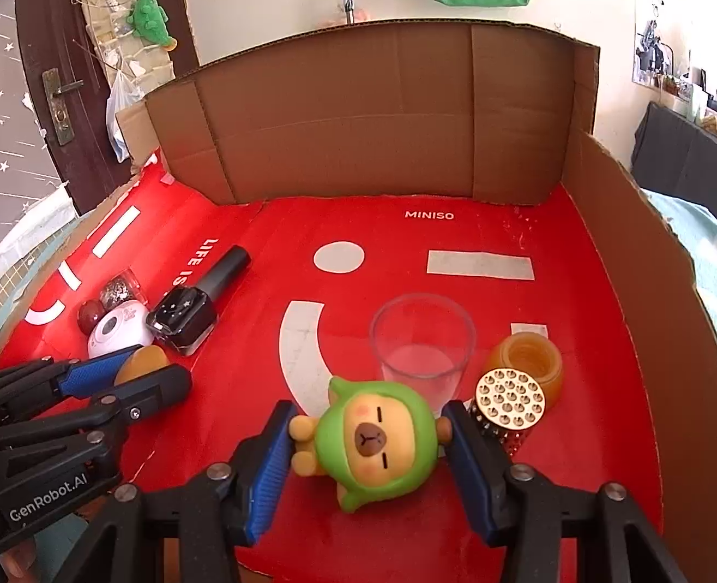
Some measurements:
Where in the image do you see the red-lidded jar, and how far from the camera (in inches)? I can't tell, because I don't see any red-lidded jar.
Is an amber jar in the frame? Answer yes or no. Yes
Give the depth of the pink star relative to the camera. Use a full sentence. No pink star in view, so I can't say.
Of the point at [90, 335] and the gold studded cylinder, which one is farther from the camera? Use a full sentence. In this photo, of the gold studded cylinder and the point at [90, 335], the more distant one is the point at [90, 335].
